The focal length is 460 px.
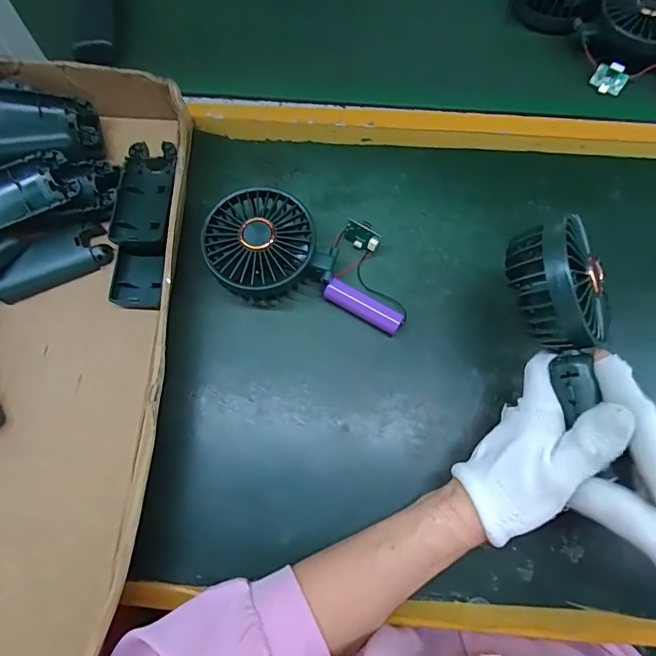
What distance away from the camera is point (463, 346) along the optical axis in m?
0.37

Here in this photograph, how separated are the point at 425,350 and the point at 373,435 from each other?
0.08 metres

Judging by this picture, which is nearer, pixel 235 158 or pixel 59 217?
pixel 59 217

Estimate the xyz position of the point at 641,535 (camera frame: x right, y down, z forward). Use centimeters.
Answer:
(16.7, 11.1, 24.5)

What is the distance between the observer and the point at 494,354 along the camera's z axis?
370 millimetres

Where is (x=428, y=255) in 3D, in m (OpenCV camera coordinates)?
(0.087, -0.063, 0.397)

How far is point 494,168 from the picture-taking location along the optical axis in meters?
0.42

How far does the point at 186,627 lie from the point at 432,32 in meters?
0.82

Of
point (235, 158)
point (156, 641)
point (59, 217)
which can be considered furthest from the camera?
point (235, 158)

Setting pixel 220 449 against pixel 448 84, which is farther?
pixel 448 84

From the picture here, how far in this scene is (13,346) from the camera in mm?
368

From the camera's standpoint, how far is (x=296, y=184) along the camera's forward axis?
41.4 centimetres

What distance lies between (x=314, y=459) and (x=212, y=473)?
79 millimetres

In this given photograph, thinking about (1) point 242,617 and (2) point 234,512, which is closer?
(1) point 242,617

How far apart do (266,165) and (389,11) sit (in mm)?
456

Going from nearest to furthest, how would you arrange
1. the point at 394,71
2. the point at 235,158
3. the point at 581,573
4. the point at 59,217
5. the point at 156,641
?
the point at 156,641
the point at 581,573
the point at 59,217
the point at 235,158
the point at 394,71

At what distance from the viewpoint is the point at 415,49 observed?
2.408 feet

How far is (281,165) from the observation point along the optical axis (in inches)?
16.59

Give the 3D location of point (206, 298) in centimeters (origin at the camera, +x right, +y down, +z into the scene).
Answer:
(-10.0, -2.5, 37.7)

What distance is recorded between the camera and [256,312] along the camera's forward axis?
0.38 m

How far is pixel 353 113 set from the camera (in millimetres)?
438

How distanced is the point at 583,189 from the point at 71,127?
0.46 metres

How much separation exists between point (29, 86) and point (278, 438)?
1.167ft
